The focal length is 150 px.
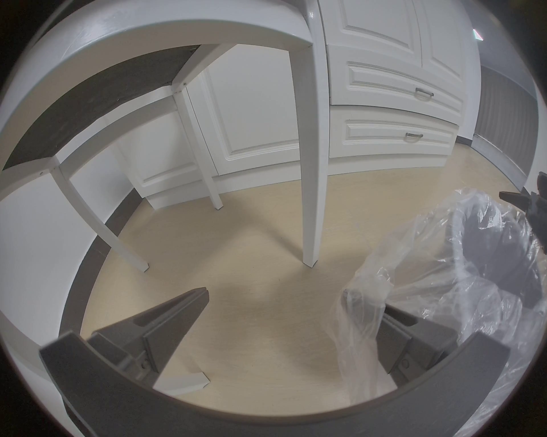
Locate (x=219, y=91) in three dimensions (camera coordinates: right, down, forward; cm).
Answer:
(-15.0, -35.4, 31.5)

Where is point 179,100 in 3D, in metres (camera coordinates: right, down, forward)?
(-0.226, -0.286, 0.256)

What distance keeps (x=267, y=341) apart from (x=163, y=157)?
613 millimetres

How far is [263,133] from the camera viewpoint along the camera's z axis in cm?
41.8

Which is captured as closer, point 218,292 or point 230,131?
point 218,292

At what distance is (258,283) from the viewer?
0.300 meters

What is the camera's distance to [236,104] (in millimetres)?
349

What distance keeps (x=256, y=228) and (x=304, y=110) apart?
0.334 meters

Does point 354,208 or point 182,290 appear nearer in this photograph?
point 182,290

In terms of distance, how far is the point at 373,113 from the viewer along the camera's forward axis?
1.203 ft

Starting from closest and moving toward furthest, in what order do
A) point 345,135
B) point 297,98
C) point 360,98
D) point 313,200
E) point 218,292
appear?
point 297,98 < point 313,200 < point 218,292 < point 360,98 < point 345,135

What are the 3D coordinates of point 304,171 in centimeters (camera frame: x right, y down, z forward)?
(3.6, -5.5, 16.3)

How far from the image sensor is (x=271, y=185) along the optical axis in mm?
562

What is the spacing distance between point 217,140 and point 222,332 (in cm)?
51.0

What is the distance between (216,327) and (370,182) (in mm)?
646

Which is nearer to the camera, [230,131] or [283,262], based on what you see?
[283,262]

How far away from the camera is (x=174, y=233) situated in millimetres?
457

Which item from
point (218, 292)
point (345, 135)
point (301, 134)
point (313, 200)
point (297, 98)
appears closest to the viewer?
point (297, 98)

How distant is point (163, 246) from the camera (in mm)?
420

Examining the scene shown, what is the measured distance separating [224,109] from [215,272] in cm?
44.9

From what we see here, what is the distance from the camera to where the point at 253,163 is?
48.9 centimetres

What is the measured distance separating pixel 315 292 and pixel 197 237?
366 mm

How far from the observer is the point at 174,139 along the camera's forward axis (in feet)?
1.271
